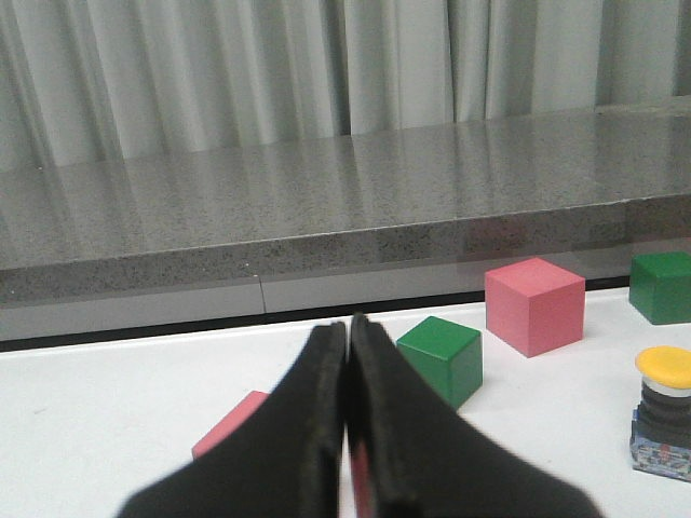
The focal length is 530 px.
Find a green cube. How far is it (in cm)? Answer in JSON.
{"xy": [443, 350], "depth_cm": 39.6}
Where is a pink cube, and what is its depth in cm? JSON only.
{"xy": [533, 297], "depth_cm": 44.2}
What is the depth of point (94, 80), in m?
1.089
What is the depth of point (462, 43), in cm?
105.0
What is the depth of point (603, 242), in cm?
53.5
